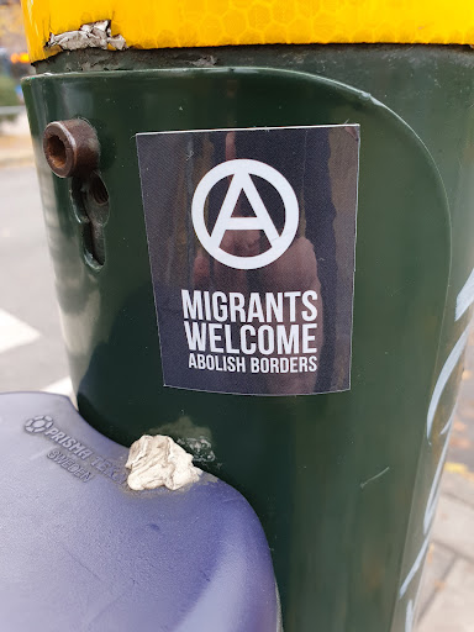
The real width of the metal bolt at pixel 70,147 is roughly 1.4 centimeters.
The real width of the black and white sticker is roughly 6.5 centimeters.
